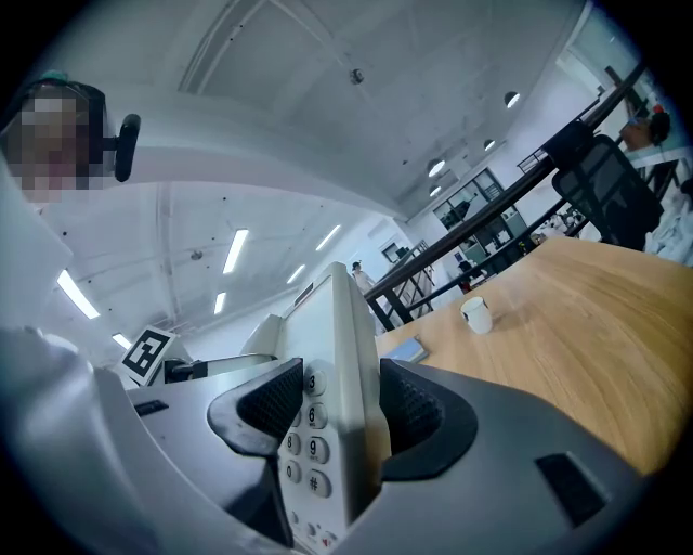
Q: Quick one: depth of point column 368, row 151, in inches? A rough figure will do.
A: I'd estimate 118 in.
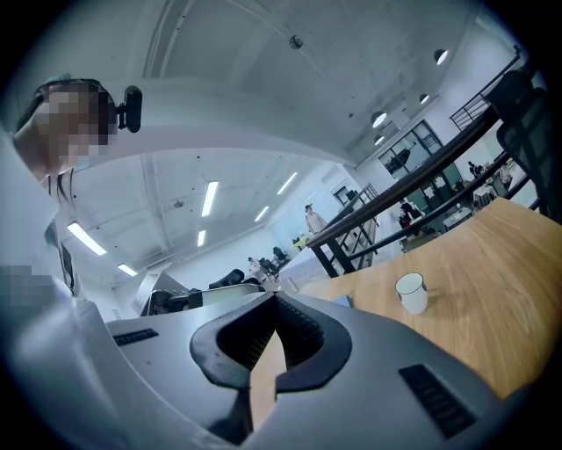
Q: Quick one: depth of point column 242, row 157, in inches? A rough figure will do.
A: I'd estimate 130 in.
